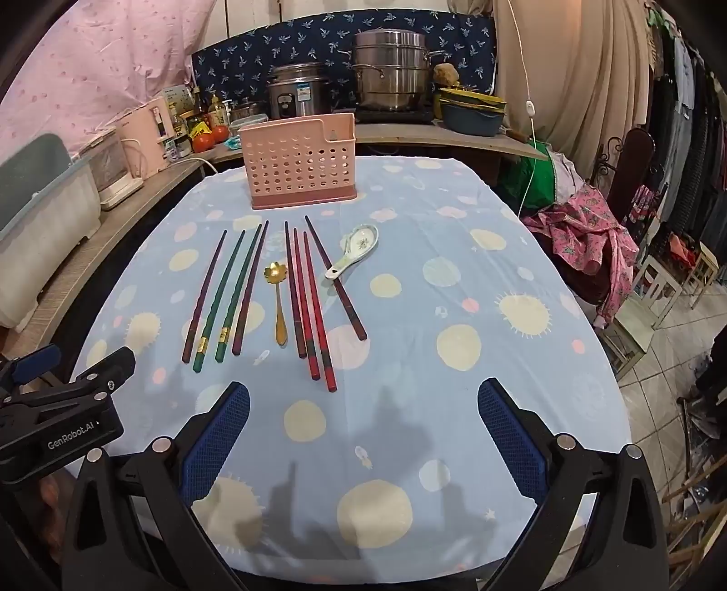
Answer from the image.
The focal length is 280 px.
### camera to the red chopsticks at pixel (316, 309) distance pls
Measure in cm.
About 28.4 cm from the camera.

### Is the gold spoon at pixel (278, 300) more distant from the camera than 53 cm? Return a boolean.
false

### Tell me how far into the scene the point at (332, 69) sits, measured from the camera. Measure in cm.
Approximately 94.0 cm.

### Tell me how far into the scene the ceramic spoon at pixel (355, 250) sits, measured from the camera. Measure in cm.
35.1 cm from the camera.

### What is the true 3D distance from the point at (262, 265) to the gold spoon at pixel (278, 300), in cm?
Looks like 7.2 cm.

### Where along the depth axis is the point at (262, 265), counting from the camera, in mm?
I'd estimate 340 mm.

